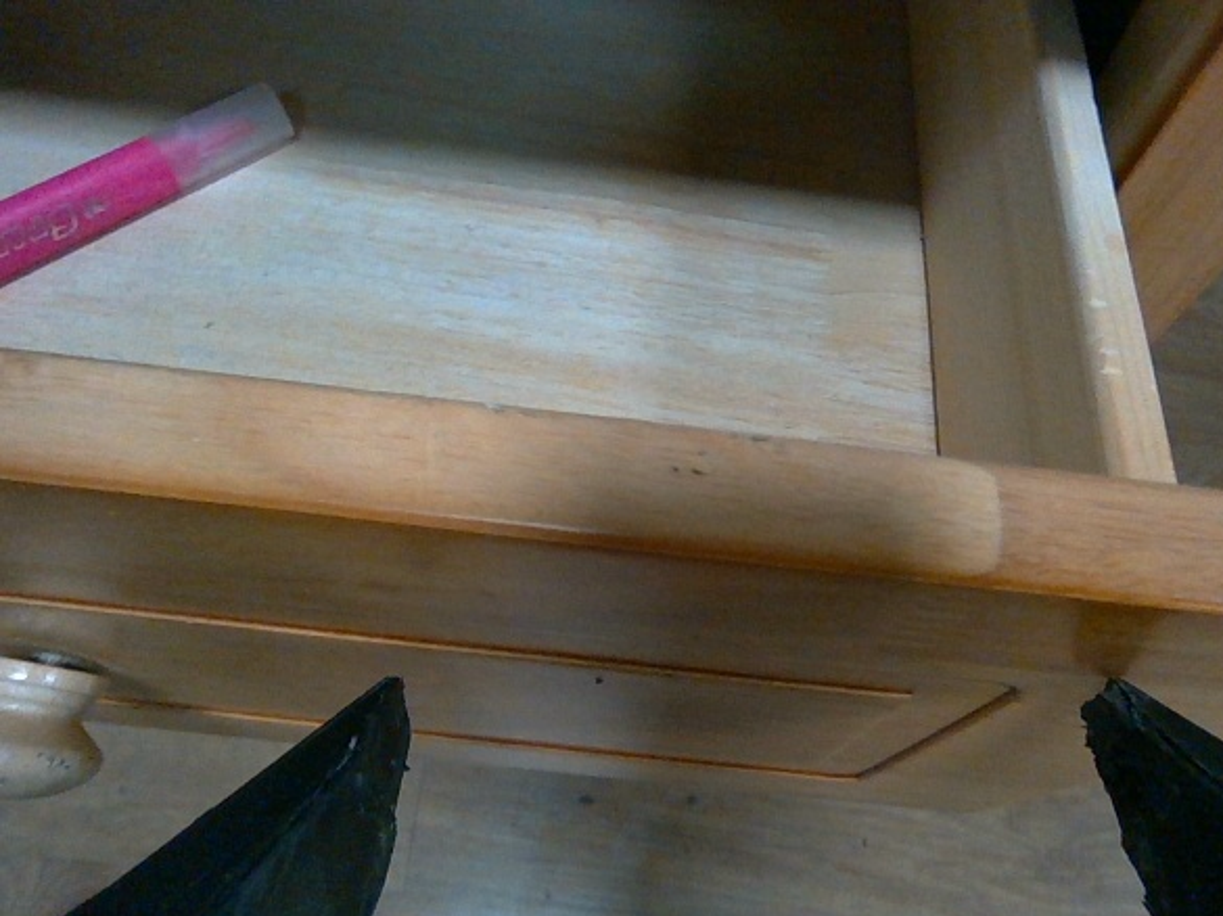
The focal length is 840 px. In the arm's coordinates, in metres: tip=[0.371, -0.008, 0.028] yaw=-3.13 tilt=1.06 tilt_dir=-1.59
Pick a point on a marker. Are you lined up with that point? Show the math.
Marker: at (126, 189)
Going straight down, the gripper lands at: (735, 699)
Offset right in the image ~ -0.150 m
Offset up in the image ~ 0.152 m
Image right, in the arm's axes = (cos(yaw), sin(yaw)) = (cos(-3.13), sin(-3.13)) = (-1.000, -0.012)
Image up, in the arm's axes = (-sin(yaw), cos(yaw)) = (0.012, -1.000)
Move = offset right * image right + offset up * image up = -0.150 * (-1.000, -0.012) + 0.152 * (0.012, -1.000) = (0.152, -0.150) m
New position = tip + move = (0.371, -0.008) + (0.152, -0.150) = (0.523, -0.158) m
Distance to move = sqrt(0.152**2 + (-0.150)**2) = 0.214 m
Lined up (within 0.02 m)? 0.214 >= 0.02, so no
